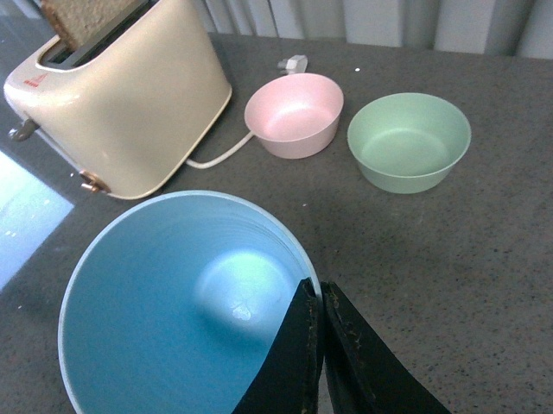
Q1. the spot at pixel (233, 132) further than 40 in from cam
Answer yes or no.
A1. no

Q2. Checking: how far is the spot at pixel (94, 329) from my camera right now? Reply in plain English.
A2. Its depth is about 4.7 in.

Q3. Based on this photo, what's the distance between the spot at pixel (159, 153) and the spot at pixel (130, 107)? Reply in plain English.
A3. About 2.5 in, straight-line.

